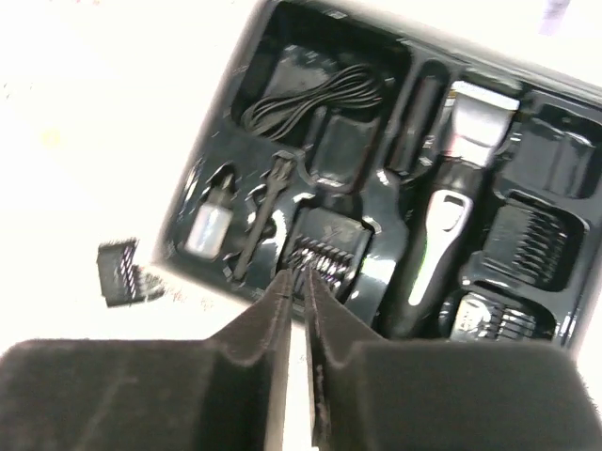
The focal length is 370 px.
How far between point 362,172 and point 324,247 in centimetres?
5.6

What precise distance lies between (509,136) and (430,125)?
53 millimetres

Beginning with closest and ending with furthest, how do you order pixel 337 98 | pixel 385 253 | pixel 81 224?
pixel 385 253 → pixel 337 98 → pixel 81 224

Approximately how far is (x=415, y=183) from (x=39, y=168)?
0.291 metres

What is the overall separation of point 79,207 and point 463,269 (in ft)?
0.942

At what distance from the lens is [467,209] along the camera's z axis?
0.232m

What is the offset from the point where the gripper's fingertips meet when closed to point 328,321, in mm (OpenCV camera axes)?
(8, 3, -60)

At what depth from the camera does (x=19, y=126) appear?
297mm

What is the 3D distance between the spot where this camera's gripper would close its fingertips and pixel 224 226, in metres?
0.099

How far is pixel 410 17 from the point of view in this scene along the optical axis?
0.233m

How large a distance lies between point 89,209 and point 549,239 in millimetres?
331

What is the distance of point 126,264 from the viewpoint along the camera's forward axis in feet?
0.932

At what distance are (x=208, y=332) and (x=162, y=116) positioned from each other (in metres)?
0.255

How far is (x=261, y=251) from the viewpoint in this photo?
0.232m

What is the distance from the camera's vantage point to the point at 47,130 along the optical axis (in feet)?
0.971

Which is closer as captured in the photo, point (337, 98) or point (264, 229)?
point (264, 229)

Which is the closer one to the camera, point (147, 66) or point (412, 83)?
point (412, 83)

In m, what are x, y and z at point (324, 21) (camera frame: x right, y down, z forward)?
(0.015, -0.142, 0.250)

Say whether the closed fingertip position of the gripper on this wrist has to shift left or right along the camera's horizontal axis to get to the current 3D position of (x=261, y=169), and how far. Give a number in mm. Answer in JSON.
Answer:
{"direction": "left", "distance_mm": 24}

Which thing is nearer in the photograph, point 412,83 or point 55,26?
point 412,83

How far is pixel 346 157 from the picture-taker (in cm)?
25.7

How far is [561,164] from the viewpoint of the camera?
236 millimetres

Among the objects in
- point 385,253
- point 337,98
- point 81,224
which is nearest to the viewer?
point 385,253

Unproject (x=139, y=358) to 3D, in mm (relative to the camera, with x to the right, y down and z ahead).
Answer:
(-16, 12, 36)

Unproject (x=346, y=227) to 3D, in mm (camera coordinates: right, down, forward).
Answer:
(29, -1, 234)

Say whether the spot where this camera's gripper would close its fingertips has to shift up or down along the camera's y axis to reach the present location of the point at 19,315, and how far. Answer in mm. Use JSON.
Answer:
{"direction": "down", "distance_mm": 48}

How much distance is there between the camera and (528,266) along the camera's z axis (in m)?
0.230
